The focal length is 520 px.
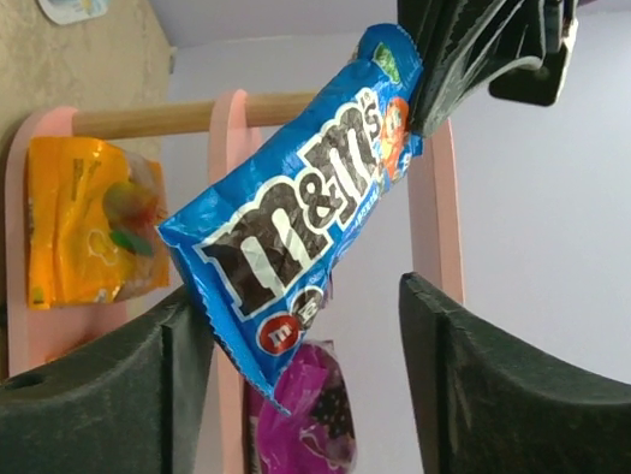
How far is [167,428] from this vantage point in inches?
3.86

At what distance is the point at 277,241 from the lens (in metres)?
0.136

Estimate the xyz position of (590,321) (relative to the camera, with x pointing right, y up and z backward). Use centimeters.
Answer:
(36.7, -11.3, -69.7)

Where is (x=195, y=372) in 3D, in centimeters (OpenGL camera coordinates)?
(-2.8, -3.1, -12.0)

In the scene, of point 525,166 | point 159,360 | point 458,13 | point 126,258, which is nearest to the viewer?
point 159,360

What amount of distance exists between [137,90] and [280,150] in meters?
0.637

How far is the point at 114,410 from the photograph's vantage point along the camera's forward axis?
72mm

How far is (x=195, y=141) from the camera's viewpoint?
0.813 meters

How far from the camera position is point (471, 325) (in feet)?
0.327

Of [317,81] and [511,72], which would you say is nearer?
[511,72]

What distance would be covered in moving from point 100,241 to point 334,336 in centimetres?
35.3

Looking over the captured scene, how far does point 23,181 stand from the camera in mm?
400

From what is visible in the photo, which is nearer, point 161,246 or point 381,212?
point 161,246

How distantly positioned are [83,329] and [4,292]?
78 mm

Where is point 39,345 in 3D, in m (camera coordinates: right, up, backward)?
(-0.219, -0.086, -0.411)

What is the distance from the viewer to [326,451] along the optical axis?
0.441m

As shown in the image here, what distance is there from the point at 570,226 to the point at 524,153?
130 mm

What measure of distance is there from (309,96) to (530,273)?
0.438 metres

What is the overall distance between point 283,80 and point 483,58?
2.193 ft

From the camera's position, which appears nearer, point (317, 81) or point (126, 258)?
point (126, 258)

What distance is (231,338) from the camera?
128 mm

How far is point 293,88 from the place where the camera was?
0.852m

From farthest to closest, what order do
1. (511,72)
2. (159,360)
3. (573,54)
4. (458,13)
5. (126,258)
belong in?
1. (573,54)
2. (126,258)
3. (511,72)
4. (458,13)
5. (159,360)
